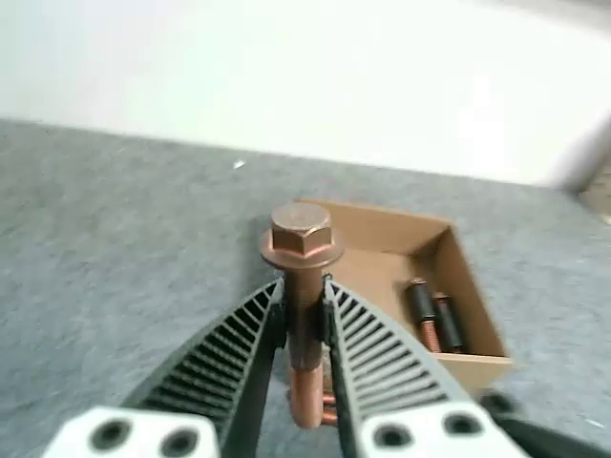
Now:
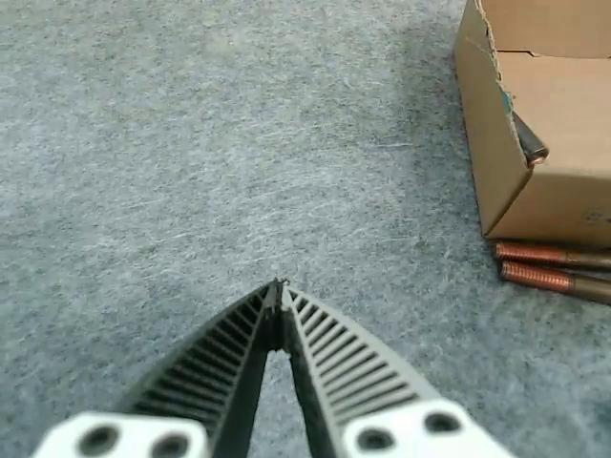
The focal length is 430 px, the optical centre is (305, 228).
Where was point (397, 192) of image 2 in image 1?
hidden
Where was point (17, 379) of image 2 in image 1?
out of view
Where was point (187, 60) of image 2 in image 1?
[77, 234]
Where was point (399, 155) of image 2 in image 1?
hidden
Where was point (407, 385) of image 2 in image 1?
on the gripper
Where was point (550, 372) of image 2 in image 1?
out of view
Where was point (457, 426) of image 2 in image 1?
on the gripper
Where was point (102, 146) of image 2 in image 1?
out of view
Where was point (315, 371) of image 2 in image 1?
on the gripper
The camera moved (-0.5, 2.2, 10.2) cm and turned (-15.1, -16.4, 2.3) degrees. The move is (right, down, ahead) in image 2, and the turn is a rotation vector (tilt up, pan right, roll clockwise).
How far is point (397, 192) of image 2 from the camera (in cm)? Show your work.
Match in image 1: hidden, so can't triangulate
Depth ~ 22.6 cm
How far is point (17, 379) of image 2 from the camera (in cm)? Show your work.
Match in image 1: out of view, so can't triangulate
Depth ~ 17.6 cm
